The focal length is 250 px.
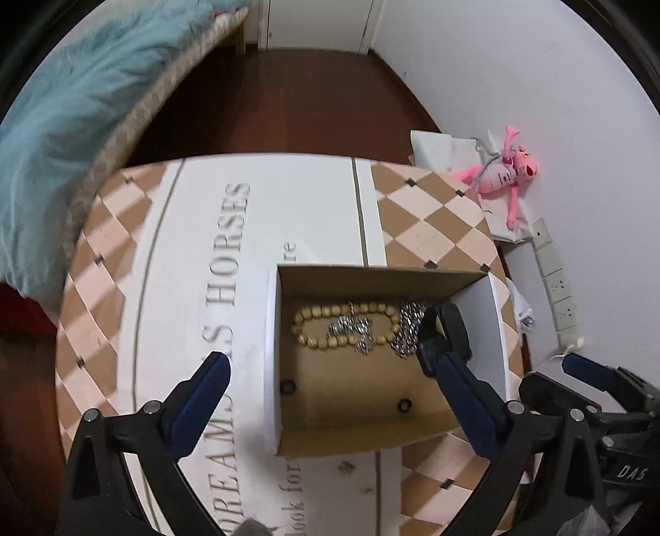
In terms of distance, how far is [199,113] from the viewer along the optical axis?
94.1 cm

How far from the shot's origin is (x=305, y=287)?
0.197 m

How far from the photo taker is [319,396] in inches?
7.80

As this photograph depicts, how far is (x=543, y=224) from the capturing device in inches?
22.61

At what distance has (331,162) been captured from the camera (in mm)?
299

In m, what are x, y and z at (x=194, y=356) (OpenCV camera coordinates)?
(-0.122, 0.067, 0.193)

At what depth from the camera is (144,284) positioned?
0.675 ft

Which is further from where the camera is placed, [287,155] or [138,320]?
[287,155]

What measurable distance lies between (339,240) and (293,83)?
1.452 metres

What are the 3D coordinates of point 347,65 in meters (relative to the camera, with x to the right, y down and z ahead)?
(0.118, -1.606, 1.382)

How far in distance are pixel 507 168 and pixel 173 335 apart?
2.943 feet

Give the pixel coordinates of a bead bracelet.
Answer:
(342, 325)

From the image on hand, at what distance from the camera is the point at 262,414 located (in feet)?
0.611

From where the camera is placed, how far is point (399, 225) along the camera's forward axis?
0.911ft

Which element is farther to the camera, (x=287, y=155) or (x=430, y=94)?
(x=430, y=94)

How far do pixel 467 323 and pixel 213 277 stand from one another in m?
0.245

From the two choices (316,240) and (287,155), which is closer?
(316,240)

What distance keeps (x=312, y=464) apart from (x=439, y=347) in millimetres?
156
